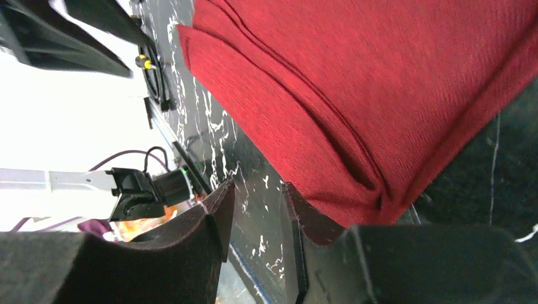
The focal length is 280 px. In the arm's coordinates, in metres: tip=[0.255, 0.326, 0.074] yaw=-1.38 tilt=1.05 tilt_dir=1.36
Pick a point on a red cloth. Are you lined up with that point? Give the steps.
Red cloth: pixel (359, 85)
Spot straight below the gripper: (322, 162)
Gap right in the picture ≈ 0.016 m
Gap up in the picture ≈ 0.052 m
Picture right, in the arm's axes = (cos(yaw), sin(yaw)) = (cos(-1.38), sin(-1.38)) = (0.190, -0.982)
Picture up, in the arm's axes = (-sin(yaw), cos(yaw)) = (0.982, 0.190)
Move = gap right × picture right + gap up × picture up = 0.016 × (0.190, -0.982) + 0.052 × (0.982, 0.190) = (0.054, -0.006) m
New position = tip + move = (0.255, 0.326) + (0.054, -0.006) = (0.309, 0.320) m
Distance to move = √(0.054² + (-0.006)²) = 0.054 m
Lined up (within 0.02 m)? 0.054 ≥ 0.02, so no
